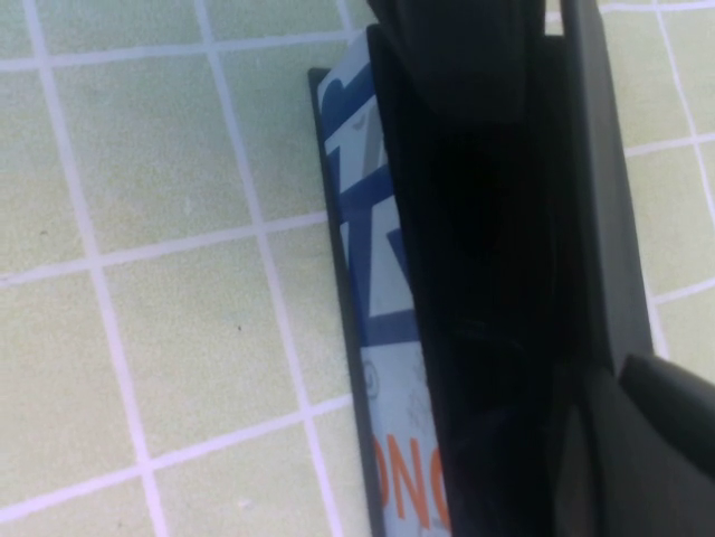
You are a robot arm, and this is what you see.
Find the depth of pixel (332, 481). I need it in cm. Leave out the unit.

17.0

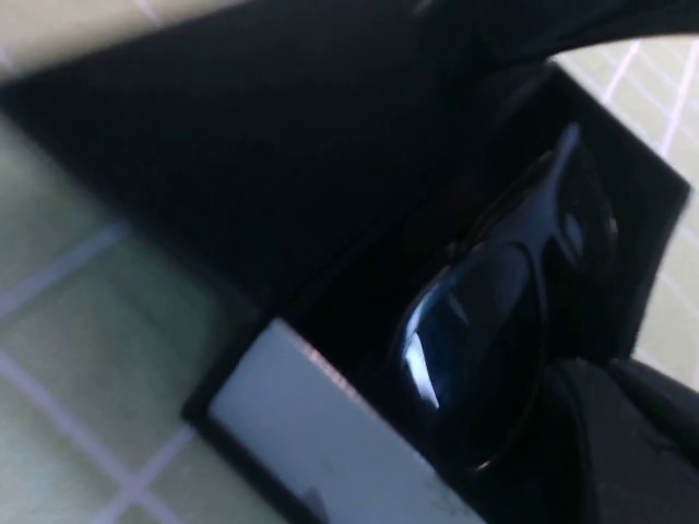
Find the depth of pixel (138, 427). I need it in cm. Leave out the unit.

12.0

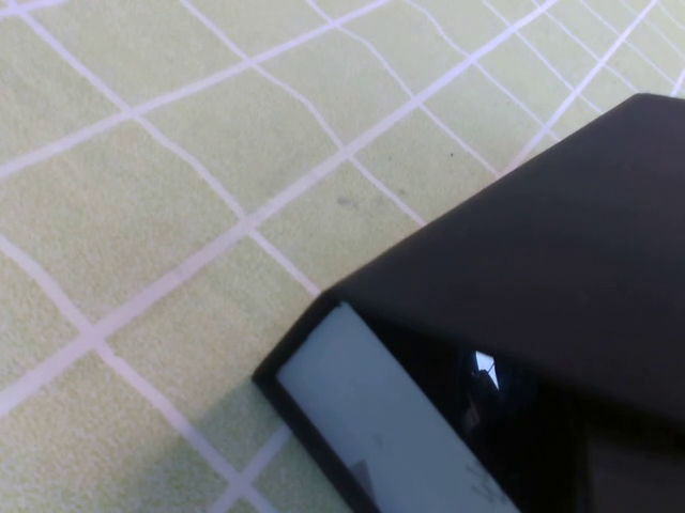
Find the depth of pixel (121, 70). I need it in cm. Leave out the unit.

16.6

